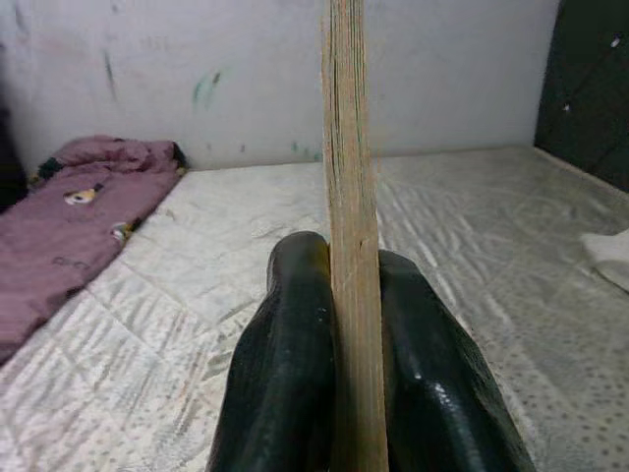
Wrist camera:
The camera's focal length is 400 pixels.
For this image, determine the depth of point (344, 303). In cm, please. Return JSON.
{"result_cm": 7.0}
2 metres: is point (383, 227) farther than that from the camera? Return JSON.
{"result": false}
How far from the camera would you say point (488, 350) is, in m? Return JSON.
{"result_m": 0.586}
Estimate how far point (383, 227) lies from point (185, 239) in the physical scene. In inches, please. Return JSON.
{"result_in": 19.0}
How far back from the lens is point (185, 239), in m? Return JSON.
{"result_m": 0.975}
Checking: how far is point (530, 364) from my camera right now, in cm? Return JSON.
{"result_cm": 56.1}
